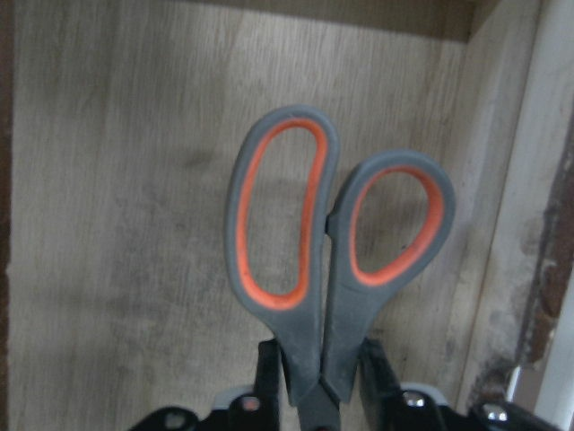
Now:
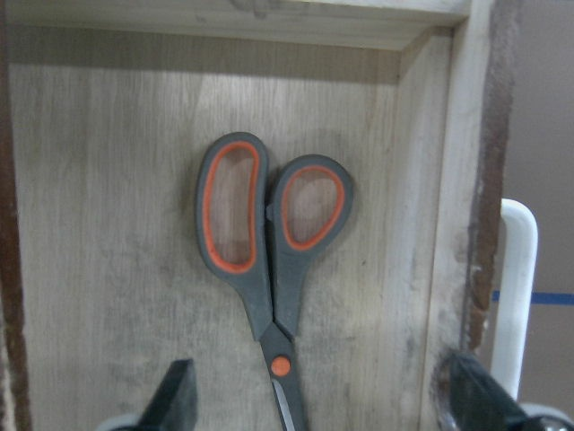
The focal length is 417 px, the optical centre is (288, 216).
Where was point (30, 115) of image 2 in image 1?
[52, 41]
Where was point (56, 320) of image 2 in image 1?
[60, 268]
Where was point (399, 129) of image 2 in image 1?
[465, 95]
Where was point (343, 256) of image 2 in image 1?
[381, 236]
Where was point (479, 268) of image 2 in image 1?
[553, 264]
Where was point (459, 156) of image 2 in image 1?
[542, 124]
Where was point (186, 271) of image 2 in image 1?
[204, 232]
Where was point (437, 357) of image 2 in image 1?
[482, 366]
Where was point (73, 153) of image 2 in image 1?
[94, 88]
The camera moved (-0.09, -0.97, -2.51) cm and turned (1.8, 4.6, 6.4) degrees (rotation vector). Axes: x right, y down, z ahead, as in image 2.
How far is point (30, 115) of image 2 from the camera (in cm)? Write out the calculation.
Match in image 1: (52, 41)
Lens distortion: small
Corrected for the turn = (52, 41) rotated by (-1.8, -4.6, -6.4) degrees = (-10, 78)
Parallax in x = -10 - 30 = -40 px
Pixels from centre = -10 - 288 = -298 px
Depth = (focal length * move right - pixels from centre * move ahead) / parallax = (417 * (-0.09) - (-298) * (-2.51)) / (-40) = (-37.53 - 747.98) / (-40) = -785.51 / (-40) = 19.6 cm
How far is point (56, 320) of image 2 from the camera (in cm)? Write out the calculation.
Match in image 1: (60, 268)
Lens distortion: small
Corrected for the turn = (60, 268) rotated by (-1.8, -4.6, -6.4) degrees = (22, 313)
Parallax in x = 22 - 56 = -34 px
Pixels from centre = 22 - 288 = -266 px
Depth = (focal length * move right - pixels from centre * move ahead) / parallax = (417 * (-0.09) - (-266) * (-2.51)) / (-34) = (-37.53 - 667.66) / (-34) = -705.19 / (-34) = 20.7 cm
